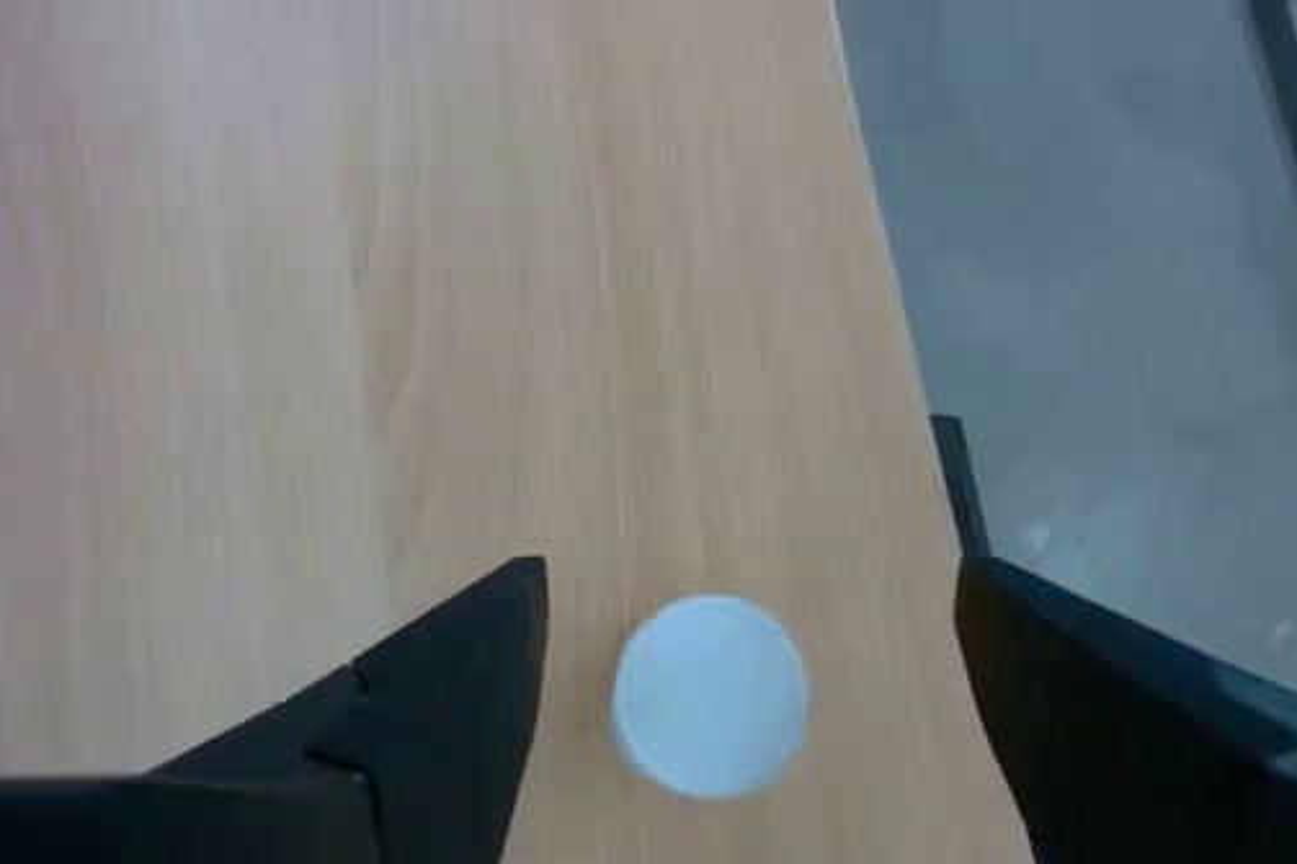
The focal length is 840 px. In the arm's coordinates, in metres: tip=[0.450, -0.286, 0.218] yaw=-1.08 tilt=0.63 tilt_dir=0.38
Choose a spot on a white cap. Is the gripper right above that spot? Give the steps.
White cap: pixel (712, 697)
Spot straight below the gripper: (765, 604)
Gap right in the picture ≈ -0.008 m
Gap up in the picture ≈ -0.013 m
Picture right, in the arm's axes = (cos(yaw), sin(yaw)) = (cos(-1.08), sin(-1.08)) = (0.471, -0.882)
Picture up, in the arm's axes = (-sin(yaw), cos(yaw)) = (0.882, 0.471)
Move = gap right × picture right + gap up × picture up = -0.008 × (0.471, -0.882) + (-0.013) × (0.882, 0.471) = (-0.015, 0.001) m
Goal = tip + move = (0.450, -0.286) + (-0.015, 0.001) = (0.435, -0.285) m
Distance to move = √((-0.015)² + 0.001²) = 0.015 m
Lined up (within 0.02 m)? 0.015 < 0.02, so yes
